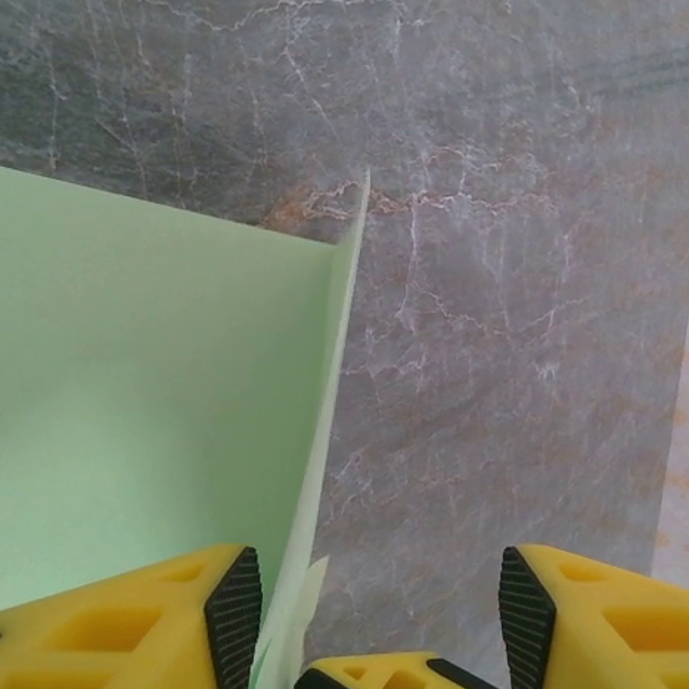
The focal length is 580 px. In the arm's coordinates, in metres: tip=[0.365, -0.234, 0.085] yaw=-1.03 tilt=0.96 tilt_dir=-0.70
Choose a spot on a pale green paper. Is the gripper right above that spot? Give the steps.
Pale green paper: pixel (154, 369)
Where the gripper would land: (137, 472)
Offset right in the image: about 0.006 m
Offset up in the image: about 0.024 m
Image right, in the arm's axes = (cos(yaw), sin(yaw)) = (cos(-1.03), sin(-1.03)) = (0.515, -0.857)
Image up, in the arm's axes = (-sin(yaw), cos(yaw)) = (0.857, 0.515)
Move = offset right * image right + offset up * image up = 0.006 * (0.515, -0.857) + 0.024 * (0.857, 0.515) = (0.024, 0.007) m
New position = tip + move = (0.365, -0.234) + (0.024, 0.007) = (0.389, -0.227) m
Length of the move = sqrt(0.024^2 + 0.007^2) = 0.025 m
Lined up (within 0.02 m)? 0.025 >= 0.02, so no
